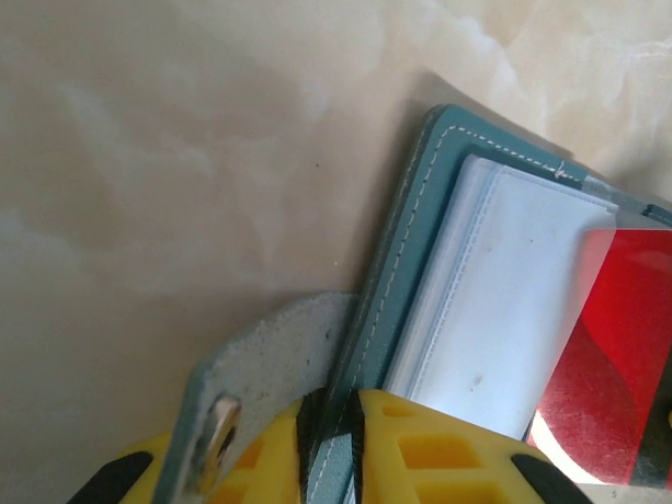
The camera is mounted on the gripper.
Give me the depth of pixel (327, 171). Answer in a sentence.
=> Along the camera's viewing axis, pixel (327, 171) is 0.075m out.
Does the gap between the lens and pixel (601, 435) exceed 0.1m? (Y/N)
=> Y
quick q: pixel (291, 205) under 0.03m from the cam? (Y/N)
=> N
Please tell me whether pixel (399, 481) or pixel (410, 208) is farther from the camera. Answer in a sentence.
=> Between pixel (399, 481) and pixel (410, 208), the more distant from the lens is pixel (410, 208).
